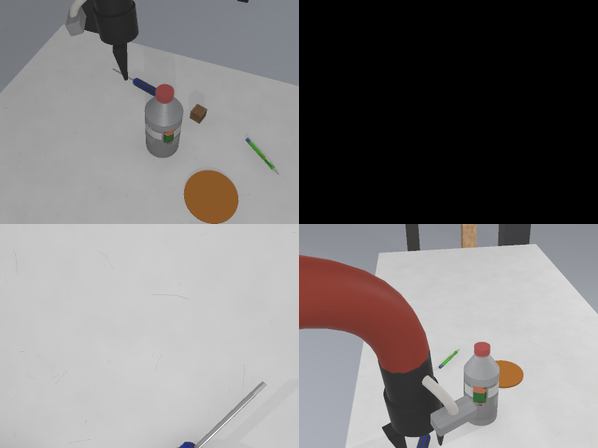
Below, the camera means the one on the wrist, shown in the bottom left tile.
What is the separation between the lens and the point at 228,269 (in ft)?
0.587

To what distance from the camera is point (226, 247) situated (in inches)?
7.03

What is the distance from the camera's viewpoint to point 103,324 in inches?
7.41

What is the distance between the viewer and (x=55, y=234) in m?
0.188

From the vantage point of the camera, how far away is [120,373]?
0.620 feet

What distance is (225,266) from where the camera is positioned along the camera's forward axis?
0.179 metres

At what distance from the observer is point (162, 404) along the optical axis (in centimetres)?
18.7

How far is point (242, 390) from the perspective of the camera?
0.181 m
